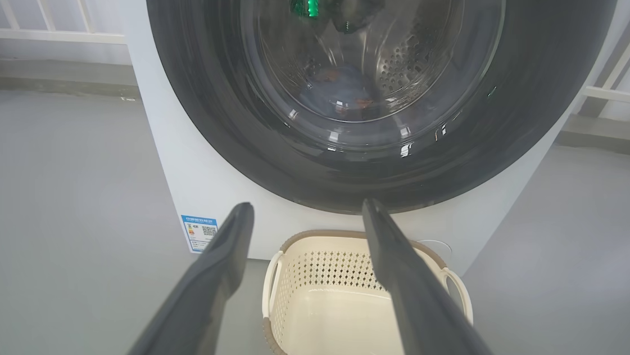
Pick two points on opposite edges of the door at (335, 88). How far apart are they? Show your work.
True span ≈ 47.4 cm
Edge pixels: (173, 88), (579, 88)
Apparent span = 579 − 173 = 406 px
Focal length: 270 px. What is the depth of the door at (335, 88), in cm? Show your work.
Distance = focal length × true span ÷ apparent span = 270 × 47.4 ÷ 406 = 31.5 cm
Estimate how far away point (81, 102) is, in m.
1.139
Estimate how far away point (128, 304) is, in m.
0.505
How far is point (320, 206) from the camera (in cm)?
42.7
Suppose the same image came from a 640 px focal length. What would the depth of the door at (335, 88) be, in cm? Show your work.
Distance = focal length × true span ÷ apparent span = 640 × 47.4 ÷ 406 = 74.7 cm
